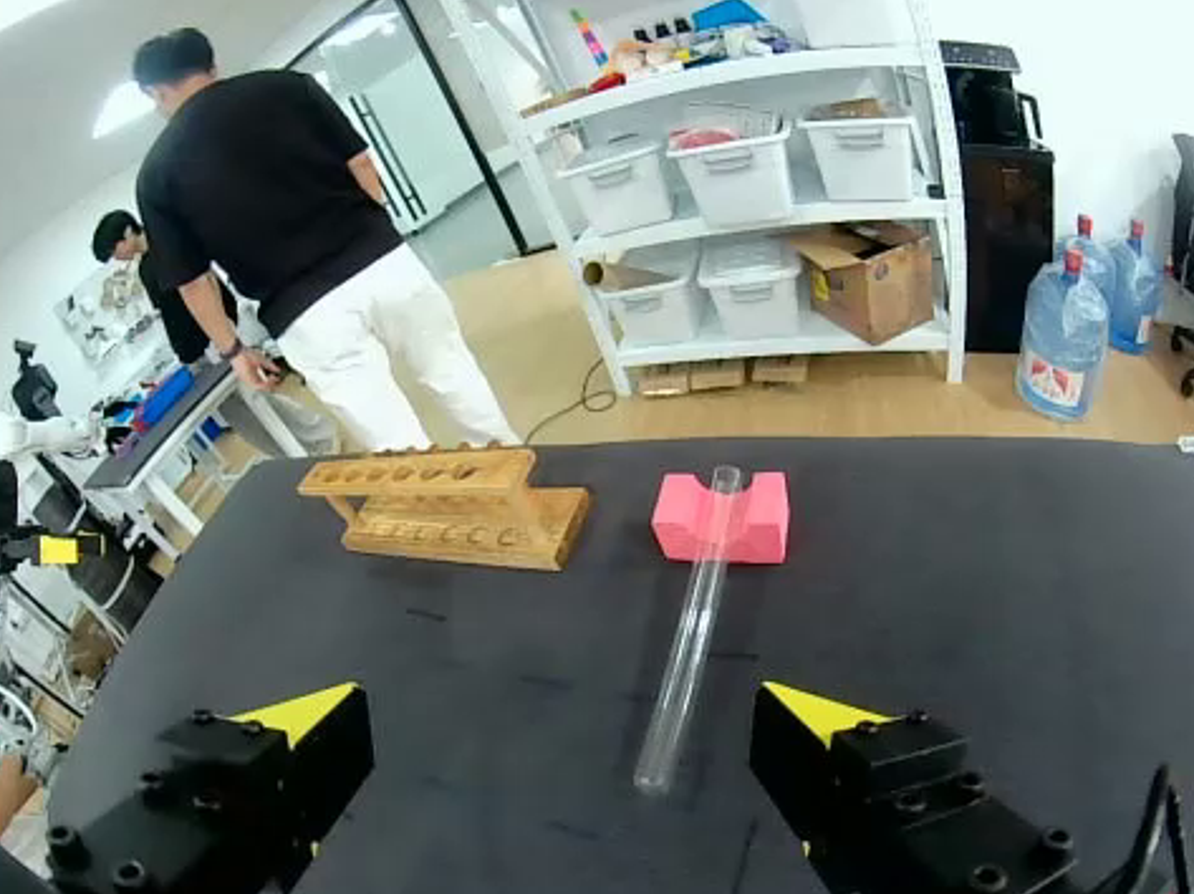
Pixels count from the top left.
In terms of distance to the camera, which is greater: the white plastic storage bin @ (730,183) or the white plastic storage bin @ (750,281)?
white plastic storage bin @ (750,281)
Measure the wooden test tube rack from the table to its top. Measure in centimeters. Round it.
9
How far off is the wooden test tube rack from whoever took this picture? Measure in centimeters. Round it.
42
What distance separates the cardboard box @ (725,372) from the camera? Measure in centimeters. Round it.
167
